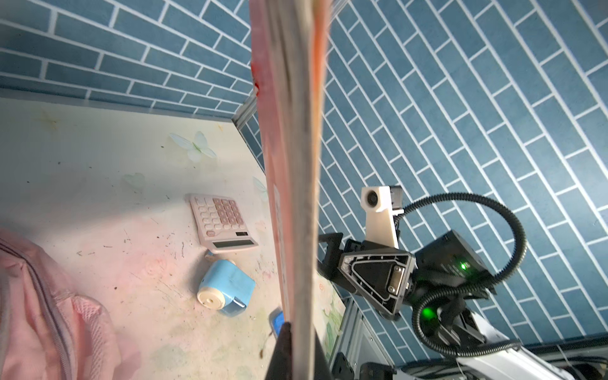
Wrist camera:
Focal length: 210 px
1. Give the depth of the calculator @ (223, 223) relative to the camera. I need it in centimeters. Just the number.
47.0
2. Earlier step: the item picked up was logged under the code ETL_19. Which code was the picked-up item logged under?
It was logged under the code ETL_19.
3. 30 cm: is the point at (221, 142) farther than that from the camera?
yes
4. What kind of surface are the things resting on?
A pale tabletop with faint butterfly patterns
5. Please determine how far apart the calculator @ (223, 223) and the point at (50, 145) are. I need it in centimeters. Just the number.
28.6
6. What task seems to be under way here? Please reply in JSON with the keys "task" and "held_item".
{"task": "moving a held item over a table", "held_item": "thin, flat item with a pink side, seen edge-on"}
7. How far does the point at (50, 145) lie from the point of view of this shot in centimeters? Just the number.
32.5
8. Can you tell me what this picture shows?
A wrist or gripper camera looks past a thin upright pink-edged item held close to the lens, with a table holding a calculator, a small blue object and a pink bag, and a robot arm against a blue brick-patterned wall.
